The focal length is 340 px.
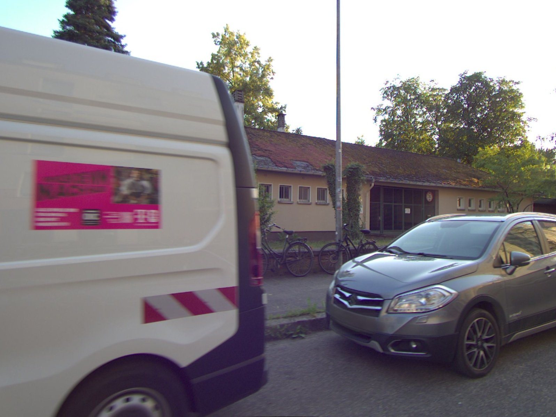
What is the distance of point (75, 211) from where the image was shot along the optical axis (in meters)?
1.78

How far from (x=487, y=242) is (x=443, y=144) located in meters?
33.1

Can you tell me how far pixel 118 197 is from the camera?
6.30 ft

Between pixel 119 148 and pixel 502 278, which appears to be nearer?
pixel 119 148

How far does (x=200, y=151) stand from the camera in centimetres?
219

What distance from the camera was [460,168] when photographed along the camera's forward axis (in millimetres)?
26476

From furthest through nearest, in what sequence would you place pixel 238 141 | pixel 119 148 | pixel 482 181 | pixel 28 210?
pixel 482 181, pixel 238 141, pixel 119 148, pixel 28 210

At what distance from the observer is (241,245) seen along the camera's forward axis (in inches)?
89.0

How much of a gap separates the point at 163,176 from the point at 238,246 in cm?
63

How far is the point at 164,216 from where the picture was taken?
2018mm

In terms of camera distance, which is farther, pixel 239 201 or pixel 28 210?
pixel 239 201

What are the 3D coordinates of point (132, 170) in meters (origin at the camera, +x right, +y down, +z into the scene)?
(-0.83, -0.21, 1.97)

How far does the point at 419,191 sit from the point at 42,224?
24.1 meters

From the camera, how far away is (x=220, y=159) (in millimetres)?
2222

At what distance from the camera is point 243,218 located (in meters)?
2.23

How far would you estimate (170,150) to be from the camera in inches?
82.2

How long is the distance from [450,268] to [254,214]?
7.11 ft

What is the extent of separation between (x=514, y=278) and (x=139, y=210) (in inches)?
148

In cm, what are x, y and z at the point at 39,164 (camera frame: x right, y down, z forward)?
(-121, -21, 176)

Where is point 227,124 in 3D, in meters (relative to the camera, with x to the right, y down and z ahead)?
(-0.33, -0.54, 2.29)

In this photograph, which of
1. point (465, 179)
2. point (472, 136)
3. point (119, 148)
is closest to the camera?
point (119, 148)

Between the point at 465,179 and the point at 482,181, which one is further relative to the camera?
the point at 465,179

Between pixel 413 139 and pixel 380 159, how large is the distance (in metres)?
19.1
